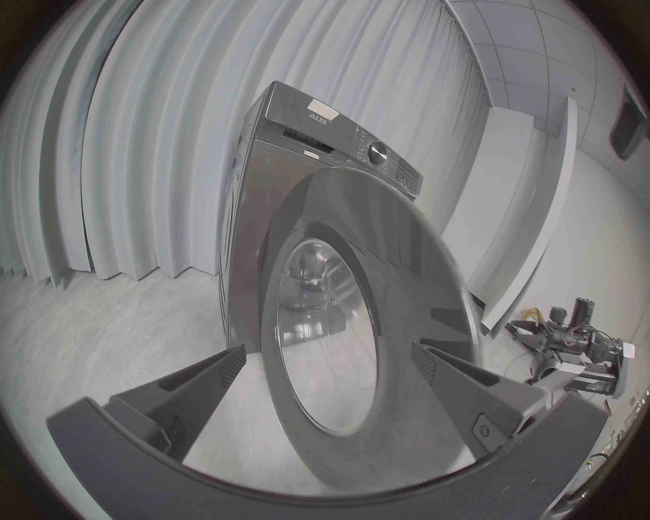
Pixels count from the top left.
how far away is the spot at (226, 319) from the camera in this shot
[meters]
0.481 m
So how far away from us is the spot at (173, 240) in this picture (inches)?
27.7 in
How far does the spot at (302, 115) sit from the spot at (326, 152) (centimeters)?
9.6 cm
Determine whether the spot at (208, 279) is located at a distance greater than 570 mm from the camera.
yes
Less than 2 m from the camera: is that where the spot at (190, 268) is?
yes
